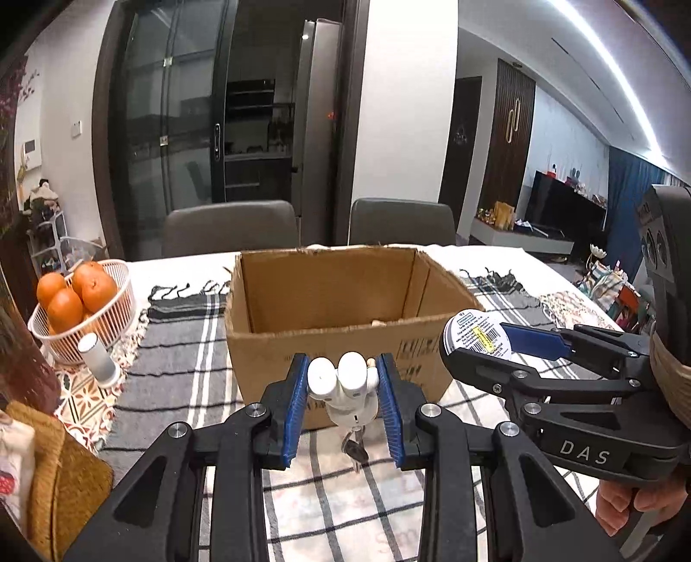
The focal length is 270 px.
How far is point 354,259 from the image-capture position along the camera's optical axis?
0.326m

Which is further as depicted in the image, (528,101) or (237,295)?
(528,101)

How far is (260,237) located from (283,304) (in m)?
0.373

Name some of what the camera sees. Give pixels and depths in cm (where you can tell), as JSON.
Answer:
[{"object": "white plastic basket", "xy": [117, 303], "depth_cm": 31.8}, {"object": "open cardboard box", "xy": [341, 320]}, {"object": "small white figure keychain", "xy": [346, 387], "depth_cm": 10.3}, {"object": "small white cylinder", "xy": [99, 359]}]

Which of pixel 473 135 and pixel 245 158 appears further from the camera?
pixel 245 158

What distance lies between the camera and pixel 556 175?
2.355 m

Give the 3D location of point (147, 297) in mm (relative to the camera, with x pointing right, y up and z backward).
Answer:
(-400, -7, -439)

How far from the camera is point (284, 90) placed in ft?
8.243

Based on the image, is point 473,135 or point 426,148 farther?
point 473,135

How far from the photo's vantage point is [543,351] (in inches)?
5.23

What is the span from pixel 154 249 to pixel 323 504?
177.4 cm

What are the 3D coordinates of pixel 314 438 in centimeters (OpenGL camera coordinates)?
(-3.1, -15.9, -26.2)

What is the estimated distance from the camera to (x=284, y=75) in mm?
2379

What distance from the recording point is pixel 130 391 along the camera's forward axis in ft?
0.848

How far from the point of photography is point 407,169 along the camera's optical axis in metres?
1.422

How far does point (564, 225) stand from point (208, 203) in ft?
13.868

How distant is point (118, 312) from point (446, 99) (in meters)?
1.803

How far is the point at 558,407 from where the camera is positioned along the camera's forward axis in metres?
0.066
